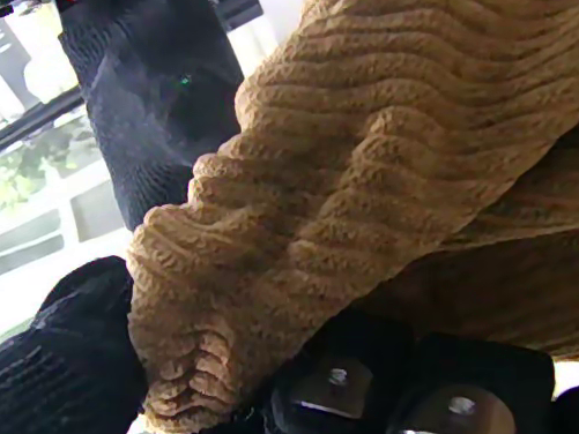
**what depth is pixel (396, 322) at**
Roughly 107 mm.

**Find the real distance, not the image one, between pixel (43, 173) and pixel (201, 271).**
approx 1132 mm

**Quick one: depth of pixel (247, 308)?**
It's about 96 mm away.

